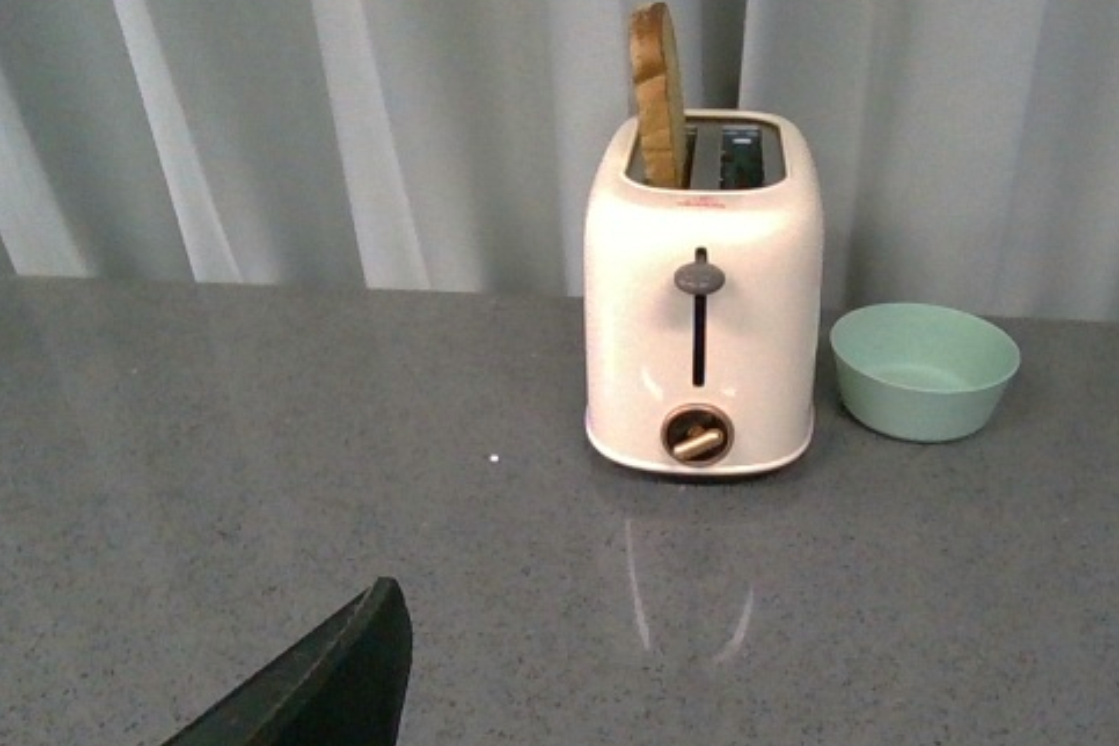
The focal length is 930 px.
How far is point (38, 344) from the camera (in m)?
0.697
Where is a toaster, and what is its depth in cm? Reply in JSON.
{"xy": [705, 269], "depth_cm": 44.6}
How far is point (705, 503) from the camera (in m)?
0.527
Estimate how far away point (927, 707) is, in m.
0.401
